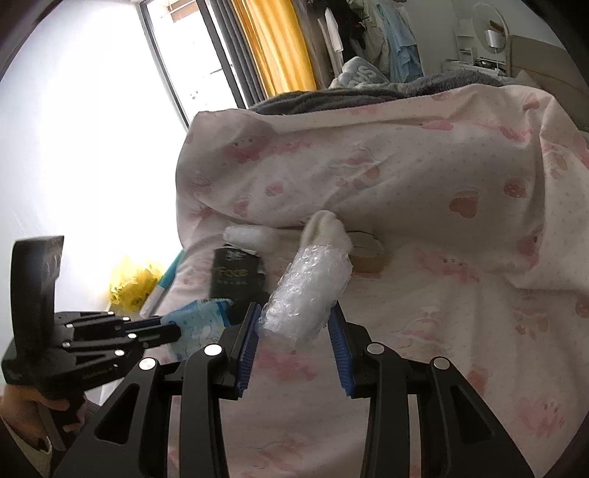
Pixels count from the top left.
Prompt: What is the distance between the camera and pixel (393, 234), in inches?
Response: Its depth is about 9.0 in.

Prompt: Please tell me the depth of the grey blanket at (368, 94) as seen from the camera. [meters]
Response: Close to 0.289 m.

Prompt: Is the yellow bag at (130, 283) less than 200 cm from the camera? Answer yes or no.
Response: yes

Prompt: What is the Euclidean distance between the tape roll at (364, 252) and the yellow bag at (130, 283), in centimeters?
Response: Looks like 106.8 cm.

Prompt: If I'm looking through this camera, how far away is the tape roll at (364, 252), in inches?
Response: It's roughly 9.1 in from the lens.

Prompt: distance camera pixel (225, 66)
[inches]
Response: I'd estimate 61.6 in.

